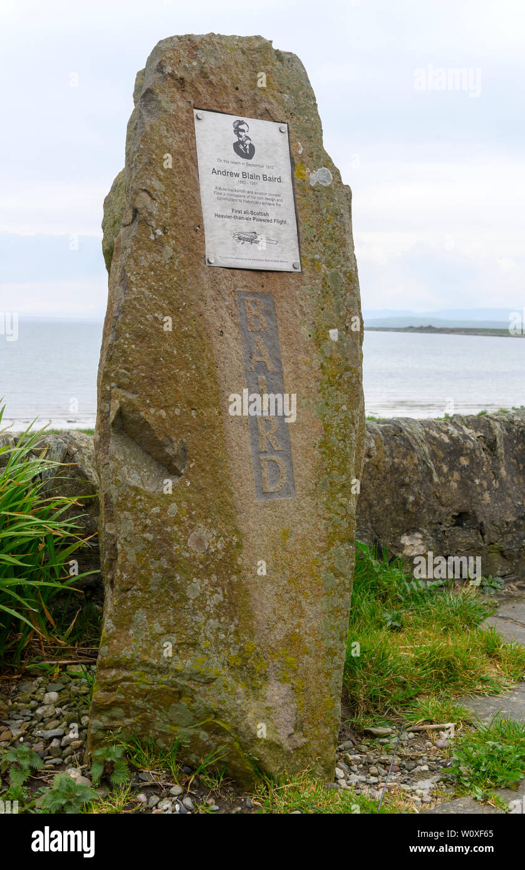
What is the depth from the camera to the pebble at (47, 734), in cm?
306.8
